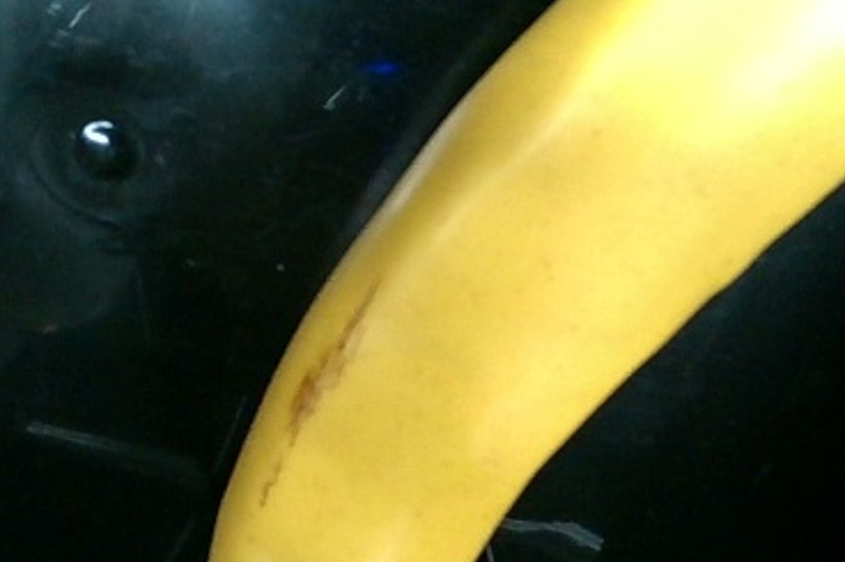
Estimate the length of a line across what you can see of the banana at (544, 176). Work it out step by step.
Real span ≈ 3.9 cm
Opposite edges: (455, 109), (707, 300)
Span in the image = √((707 − 455)² + (300 − 109)²) = 316 px
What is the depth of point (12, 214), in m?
0.145
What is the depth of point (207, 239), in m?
0.146
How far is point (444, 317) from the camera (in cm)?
10.1
